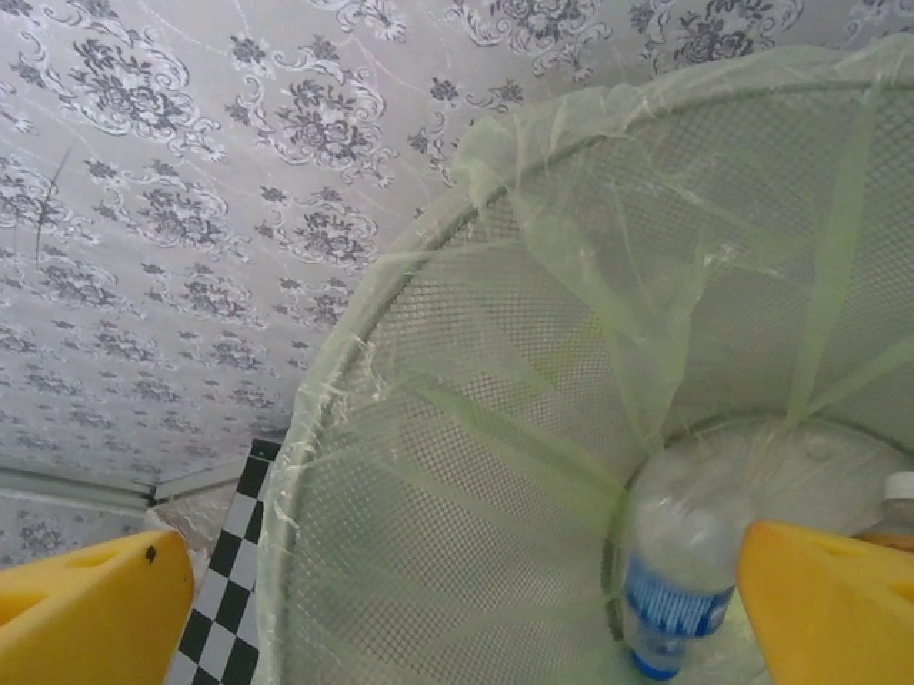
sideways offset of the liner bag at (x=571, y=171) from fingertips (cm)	3.8 to the right
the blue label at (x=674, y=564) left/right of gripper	right
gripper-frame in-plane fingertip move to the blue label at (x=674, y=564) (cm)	13.2 to the right, 19.6 down
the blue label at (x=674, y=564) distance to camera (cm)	34.0
